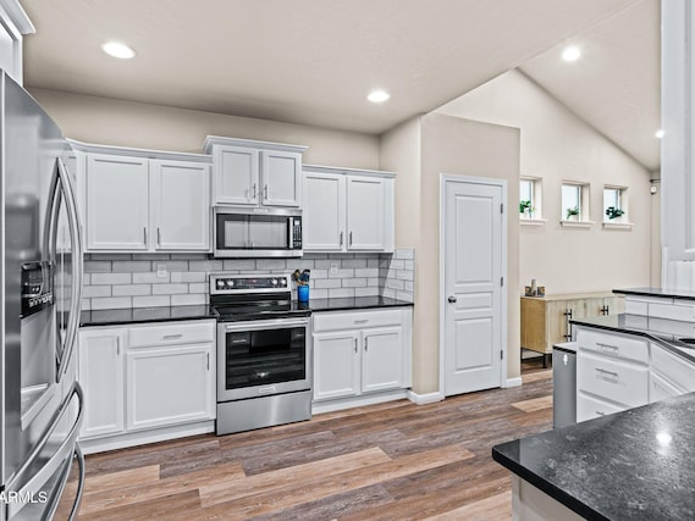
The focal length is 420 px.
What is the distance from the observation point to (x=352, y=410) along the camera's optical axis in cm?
363

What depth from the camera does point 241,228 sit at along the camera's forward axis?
11.2ft

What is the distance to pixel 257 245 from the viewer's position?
3.47 metres

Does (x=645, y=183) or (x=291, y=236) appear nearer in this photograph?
(x=291, y=236)

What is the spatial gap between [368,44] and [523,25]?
87 centimetres

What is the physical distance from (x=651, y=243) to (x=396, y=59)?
5956 millimetres

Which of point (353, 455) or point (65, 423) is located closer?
point (65, 423)

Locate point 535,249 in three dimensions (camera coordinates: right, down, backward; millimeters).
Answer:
(2424, -142, -5486)

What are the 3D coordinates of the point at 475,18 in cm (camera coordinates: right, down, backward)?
(69, -131, -228)

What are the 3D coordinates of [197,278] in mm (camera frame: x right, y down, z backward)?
(-1323, 161, -3605)

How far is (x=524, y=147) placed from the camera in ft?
17.7

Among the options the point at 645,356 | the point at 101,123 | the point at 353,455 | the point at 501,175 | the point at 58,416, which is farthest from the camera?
the point at 501,175

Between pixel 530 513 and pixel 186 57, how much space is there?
295 centimetres

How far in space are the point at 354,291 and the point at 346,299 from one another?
9.0 inches

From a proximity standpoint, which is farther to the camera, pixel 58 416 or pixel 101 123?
pixel 101 123

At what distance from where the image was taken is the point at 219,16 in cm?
223

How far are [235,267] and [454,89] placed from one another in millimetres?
2370

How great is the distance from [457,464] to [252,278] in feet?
7.26

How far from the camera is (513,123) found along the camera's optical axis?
532 cm

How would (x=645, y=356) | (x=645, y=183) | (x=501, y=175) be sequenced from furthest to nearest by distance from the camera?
(x=645, y=183), (x=501, y=175), (x=645, y=356)

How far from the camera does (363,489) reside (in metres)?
2.40

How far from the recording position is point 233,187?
11.0 ft

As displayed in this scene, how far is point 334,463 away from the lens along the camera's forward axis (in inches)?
107
